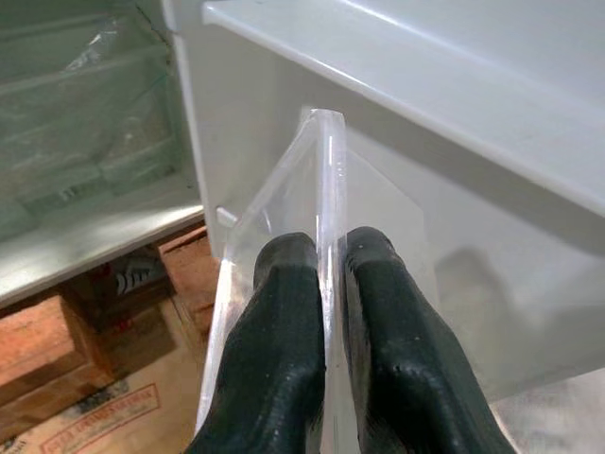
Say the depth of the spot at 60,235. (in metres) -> 0.547m
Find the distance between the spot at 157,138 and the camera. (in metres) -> 0.570m
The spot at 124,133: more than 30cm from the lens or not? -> Yes
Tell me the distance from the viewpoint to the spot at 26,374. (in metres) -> 0.498m
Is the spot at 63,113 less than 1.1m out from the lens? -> Yes
